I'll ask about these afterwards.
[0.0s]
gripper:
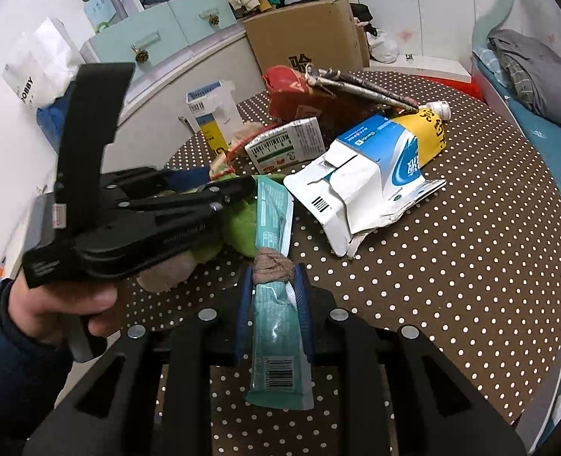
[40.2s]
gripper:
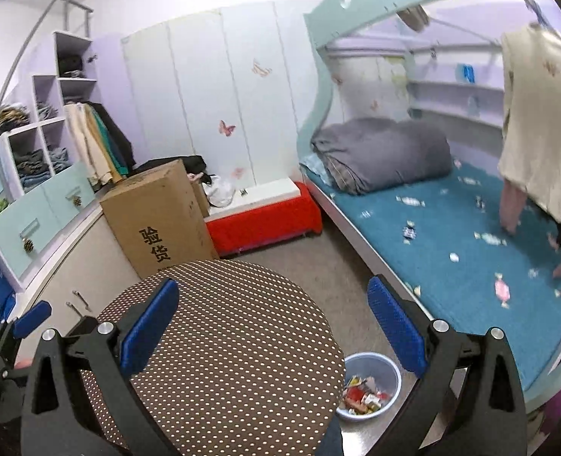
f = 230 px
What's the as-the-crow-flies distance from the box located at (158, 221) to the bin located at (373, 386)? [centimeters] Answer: 121.8 centimeters.
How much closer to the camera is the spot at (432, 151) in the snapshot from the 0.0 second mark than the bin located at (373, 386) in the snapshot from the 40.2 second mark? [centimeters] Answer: 51.1 centimeters.
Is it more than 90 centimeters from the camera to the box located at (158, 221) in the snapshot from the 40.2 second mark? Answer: Yes.
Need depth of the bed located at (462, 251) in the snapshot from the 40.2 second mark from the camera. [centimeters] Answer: 72.7 centimeters.
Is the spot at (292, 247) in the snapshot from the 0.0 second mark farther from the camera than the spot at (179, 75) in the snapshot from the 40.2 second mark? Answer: No.
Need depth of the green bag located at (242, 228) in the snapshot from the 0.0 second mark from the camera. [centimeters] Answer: 16.4 centimeters.
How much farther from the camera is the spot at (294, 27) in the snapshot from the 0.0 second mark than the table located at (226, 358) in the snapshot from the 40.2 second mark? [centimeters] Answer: 35.5 centimeters.
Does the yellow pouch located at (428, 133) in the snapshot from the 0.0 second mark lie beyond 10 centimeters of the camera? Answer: Yes.
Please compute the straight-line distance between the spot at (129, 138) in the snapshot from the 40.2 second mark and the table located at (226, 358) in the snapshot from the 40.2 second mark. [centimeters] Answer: 165.4 centimeters.
